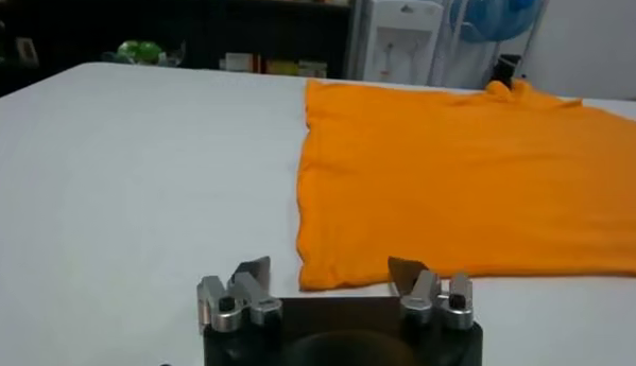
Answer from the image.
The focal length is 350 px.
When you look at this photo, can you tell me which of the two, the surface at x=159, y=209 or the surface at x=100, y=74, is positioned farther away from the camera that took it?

The surface at x=100, y=74 is the more distant one.

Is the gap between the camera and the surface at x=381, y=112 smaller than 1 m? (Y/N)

Y

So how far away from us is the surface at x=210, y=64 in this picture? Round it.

Somewhere near 1.9 m.

